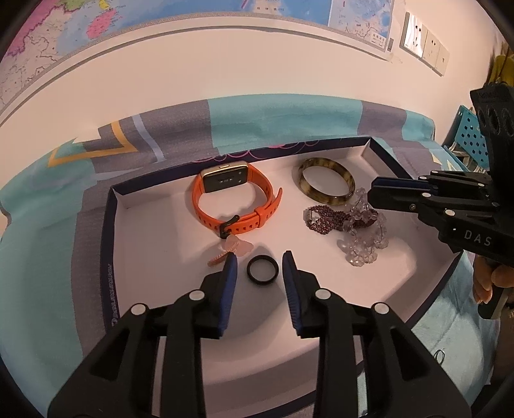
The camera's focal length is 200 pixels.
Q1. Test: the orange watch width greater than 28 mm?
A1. Yes

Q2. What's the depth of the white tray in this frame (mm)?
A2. About 93 mm

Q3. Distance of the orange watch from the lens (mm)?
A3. About 166 mm

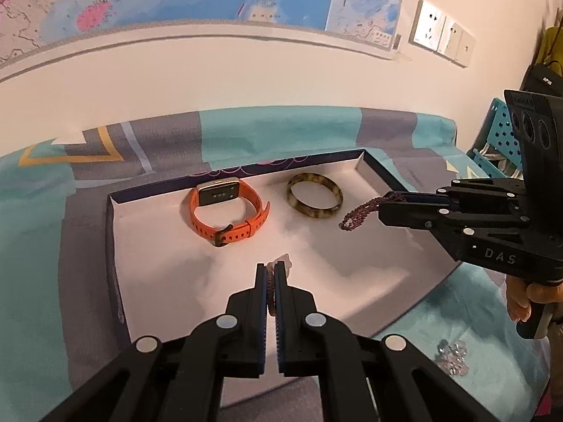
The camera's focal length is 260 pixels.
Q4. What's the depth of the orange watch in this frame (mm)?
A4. About 238 mm

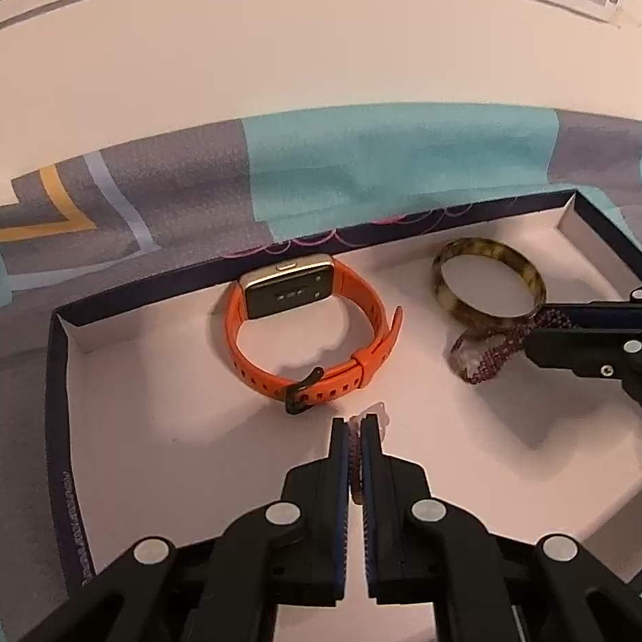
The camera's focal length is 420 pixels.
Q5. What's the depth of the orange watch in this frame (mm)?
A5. About 180 mm

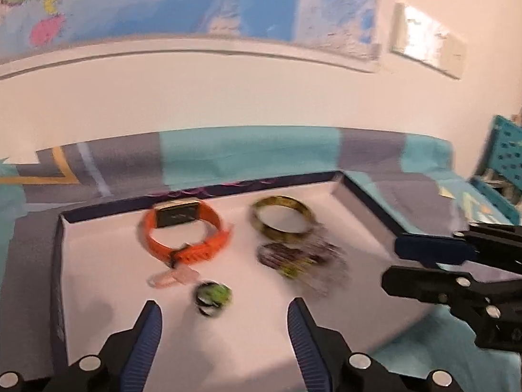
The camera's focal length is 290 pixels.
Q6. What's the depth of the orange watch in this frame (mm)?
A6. About 253 mm

